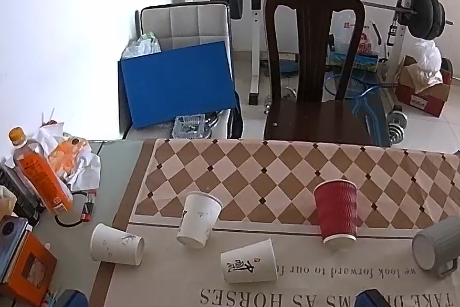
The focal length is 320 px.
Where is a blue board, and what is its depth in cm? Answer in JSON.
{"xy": [186, 81], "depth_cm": 126.5}
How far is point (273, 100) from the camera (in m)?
1.45
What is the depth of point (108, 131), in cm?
118.6
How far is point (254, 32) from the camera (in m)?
2.23
